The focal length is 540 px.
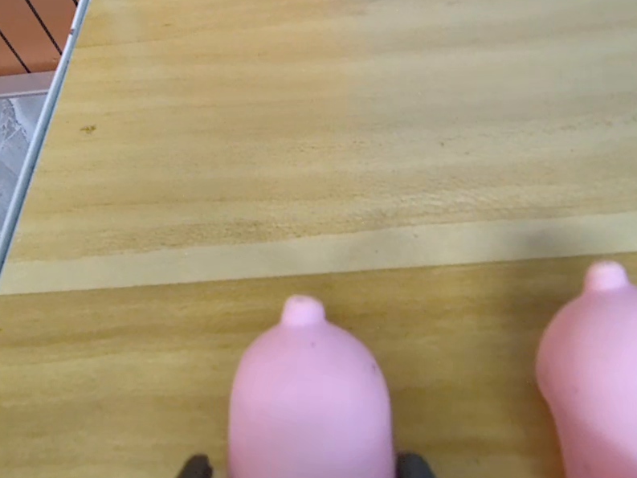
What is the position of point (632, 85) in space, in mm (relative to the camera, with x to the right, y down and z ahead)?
(83, -38, 142)

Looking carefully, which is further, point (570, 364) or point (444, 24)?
point (444, 24)

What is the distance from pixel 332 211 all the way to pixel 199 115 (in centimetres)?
5.1

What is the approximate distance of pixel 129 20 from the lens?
17.9cm

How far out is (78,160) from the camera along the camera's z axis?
0.15 m

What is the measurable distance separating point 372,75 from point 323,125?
2.2 cm

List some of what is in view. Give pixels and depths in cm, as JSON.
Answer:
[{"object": "pink pig", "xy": [307, 398], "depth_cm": 8.8}]

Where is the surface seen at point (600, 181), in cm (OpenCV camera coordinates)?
(6.7, -1.4, 13.0)

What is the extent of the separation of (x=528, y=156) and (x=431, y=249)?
1.38 inches

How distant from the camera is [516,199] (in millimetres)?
131

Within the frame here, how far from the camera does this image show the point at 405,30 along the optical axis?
0.16 metres

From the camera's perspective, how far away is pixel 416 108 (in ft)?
0.48

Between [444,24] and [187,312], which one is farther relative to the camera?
[444,24]

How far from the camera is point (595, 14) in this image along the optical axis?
155mm

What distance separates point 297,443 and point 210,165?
0.08 metres

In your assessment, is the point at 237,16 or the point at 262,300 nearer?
the point at 262,300

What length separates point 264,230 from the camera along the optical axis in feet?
0.45

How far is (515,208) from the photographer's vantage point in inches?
5.12
